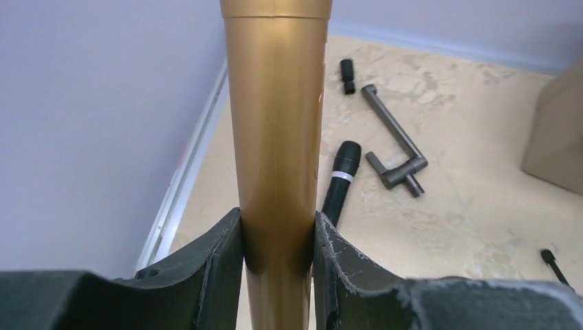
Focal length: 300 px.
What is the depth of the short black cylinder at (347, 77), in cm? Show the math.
Real size: about 7.6 cm
Edges: (346, 58), (349, 94)
Size in pixels = sqrt((349 - 346)^2 + (94 - 58)^2) = 36 px
Distance = focal length * real size / size in pixels = 300 * 7.6 / 36 = 63.3 cm
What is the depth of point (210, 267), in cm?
8.0
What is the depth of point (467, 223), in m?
0.501
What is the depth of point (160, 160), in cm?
52.7
